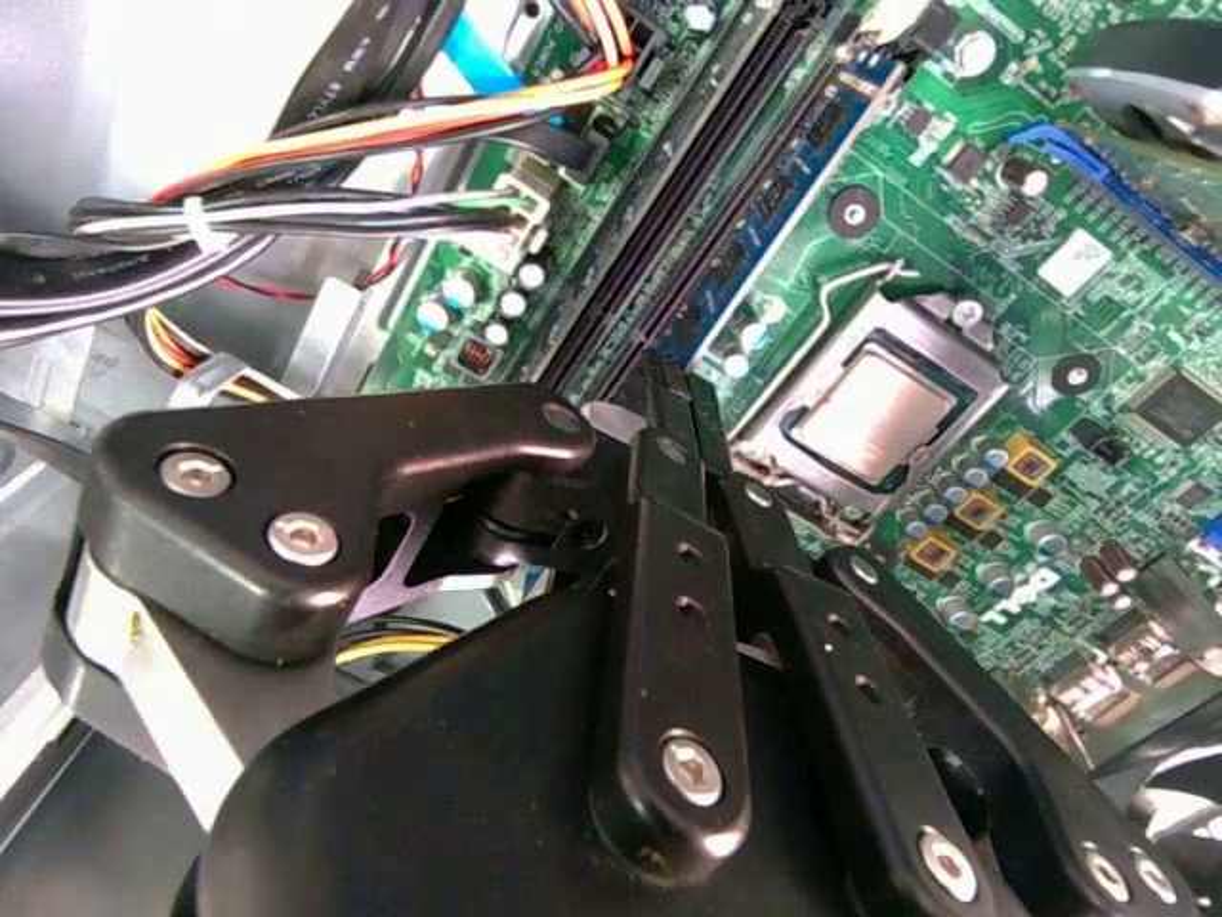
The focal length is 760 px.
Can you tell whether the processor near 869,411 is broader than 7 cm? no
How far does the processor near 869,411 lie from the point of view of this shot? 19.7 cm
